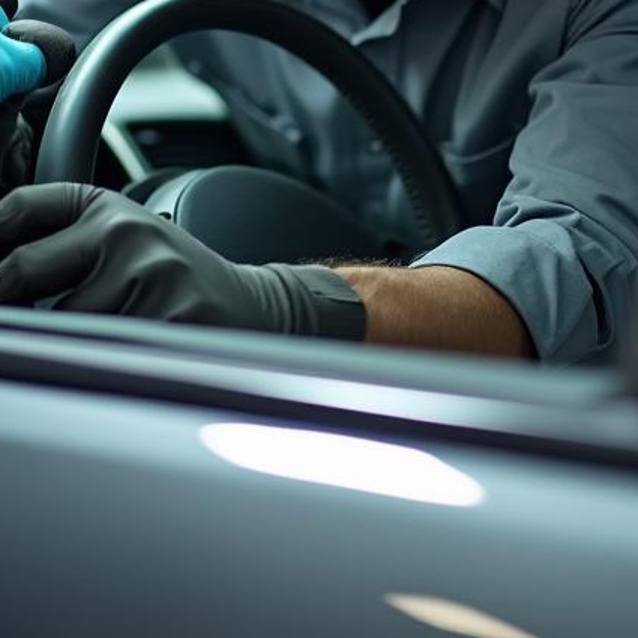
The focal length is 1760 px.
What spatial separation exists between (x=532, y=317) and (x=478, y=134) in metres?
0.53

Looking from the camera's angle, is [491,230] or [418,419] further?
[491,230]

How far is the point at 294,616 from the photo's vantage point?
819 millimetres

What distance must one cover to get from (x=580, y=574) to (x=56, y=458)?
27 centimetres

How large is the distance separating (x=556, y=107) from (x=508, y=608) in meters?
1.11

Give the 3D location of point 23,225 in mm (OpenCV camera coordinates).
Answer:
(-212, -66, 1252)

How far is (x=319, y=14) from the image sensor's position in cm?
220

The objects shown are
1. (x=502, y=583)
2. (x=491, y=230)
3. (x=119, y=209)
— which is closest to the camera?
(x=502, y=583)

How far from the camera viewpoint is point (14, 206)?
49.2 inches

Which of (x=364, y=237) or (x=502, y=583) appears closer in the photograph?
(x=502, y=583)

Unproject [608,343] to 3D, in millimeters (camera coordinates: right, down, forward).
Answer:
(270, 21, 1690)

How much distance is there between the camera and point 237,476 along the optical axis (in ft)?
2.79

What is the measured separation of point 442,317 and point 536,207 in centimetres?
27

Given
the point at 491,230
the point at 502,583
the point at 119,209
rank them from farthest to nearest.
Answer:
1. the point at 491,230
2. the point at 119,209
3. the point at 502,583

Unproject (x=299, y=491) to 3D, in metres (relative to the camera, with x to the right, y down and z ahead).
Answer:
(-0.01, 0.08, 0.84)

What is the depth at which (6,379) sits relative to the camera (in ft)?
3.12

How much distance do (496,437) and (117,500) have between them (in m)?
0.19

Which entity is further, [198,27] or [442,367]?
[198,27]

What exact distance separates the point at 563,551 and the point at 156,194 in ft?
3.04

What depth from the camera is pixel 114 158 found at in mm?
1929

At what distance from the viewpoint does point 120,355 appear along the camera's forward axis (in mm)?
930

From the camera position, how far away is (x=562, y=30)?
197 cm

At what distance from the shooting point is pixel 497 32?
2.05m
